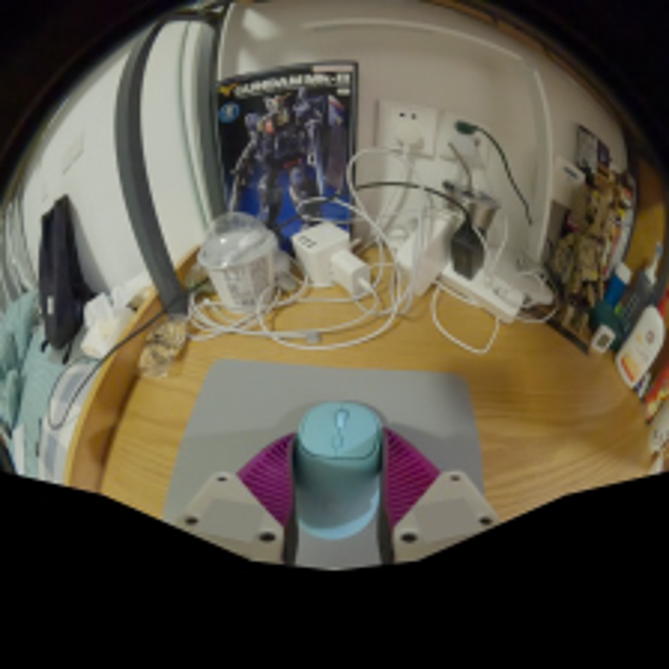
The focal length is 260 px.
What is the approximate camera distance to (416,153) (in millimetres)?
309

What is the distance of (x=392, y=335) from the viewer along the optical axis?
0.283 m

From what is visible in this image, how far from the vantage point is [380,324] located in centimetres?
29.5

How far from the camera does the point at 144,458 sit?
178mm

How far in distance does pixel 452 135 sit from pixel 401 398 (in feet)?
1.241

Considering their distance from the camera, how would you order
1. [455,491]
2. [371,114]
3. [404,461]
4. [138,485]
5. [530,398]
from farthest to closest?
[371,114] → [530,398] → [138,485] → [404,461] → [455,491]

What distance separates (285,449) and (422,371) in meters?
0.169

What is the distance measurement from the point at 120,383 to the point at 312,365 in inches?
9.01

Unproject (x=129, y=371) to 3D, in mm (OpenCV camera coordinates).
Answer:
(-244, 46, 236)

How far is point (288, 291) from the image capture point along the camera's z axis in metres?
0.332

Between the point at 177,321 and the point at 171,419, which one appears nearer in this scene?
the point at 171,419

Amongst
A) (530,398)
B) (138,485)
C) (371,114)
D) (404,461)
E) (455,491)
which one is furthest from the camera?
(371,114)

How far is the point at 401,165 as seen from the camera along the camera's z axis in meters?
0.333

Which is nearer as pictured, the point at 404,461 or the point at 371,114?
the point at 404,461

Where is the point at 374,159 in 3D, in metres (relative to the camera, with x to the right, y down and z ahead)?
(0.061, -0.265, 0.331)

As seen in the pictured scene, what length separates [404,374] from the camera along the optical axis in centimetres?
24.7

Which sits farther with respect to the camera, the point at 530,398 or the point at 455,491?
the point at 530,398

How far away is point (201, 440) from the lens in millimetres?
198

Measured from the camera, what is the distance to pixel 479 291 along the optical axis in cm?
29.6

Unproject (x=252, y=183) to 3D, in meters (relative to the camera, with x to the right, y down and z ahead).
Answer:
(-0.115, -0.208, 0.306)

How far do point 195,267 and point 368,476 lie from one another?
14.07 inches

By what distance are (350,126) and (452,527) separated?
36.2cm

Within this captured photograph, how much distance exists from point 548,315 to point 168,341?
528mm
